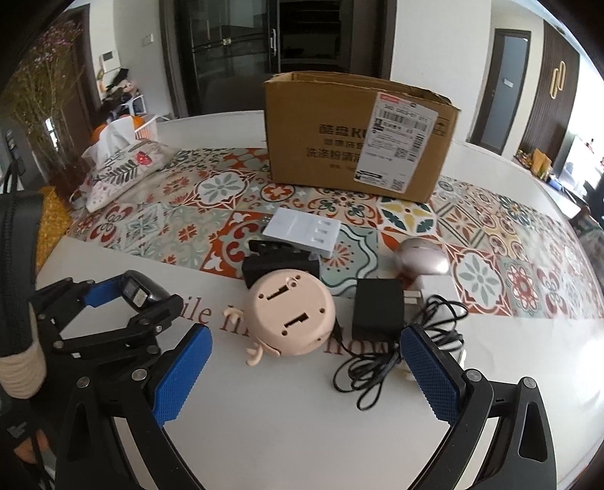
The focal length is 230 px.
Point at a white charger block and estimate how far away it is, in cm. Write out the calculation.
Position in the image: (302, 232)
Endpoints: (269, 221), (336, 241)
Span in pixels = sqrt((336 - 269)^2 + (241 - 221)^2) = 70 px
Actual span: about 7.7 cm
Distance = focal length * actual span / span in pixels = 230 * 7.7 / 70 = 25.3 cm
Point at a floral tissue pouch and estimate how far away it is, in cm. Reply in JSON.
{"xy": [121, 170], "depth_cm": 31.3}
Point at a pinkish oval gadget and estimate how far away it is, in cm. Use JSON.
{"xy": [423, 260], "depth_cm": 20.8}
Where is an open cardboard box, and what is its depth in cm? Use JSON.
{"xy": [359, 140], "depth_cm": 24.8}
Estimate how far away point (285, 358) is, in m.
0.178
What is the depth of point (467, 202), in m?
0.320
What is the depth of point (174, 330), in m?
0.188
